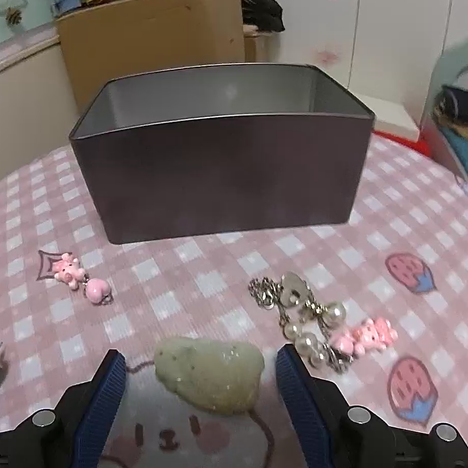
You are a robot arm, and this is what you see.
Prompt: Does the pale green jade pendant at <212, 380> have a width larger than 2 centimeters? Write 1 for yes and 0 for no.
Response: 1

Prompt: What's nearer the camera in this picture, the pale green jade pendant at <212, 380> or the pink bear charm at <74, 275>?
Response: The pale green jade pendant

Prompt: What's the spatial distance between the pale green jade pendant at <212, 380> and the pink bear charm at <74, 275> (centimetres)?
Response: 9.3 centimeters

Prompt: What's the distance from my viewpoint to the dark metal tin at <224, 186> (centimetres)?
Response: 14.6 centimeters

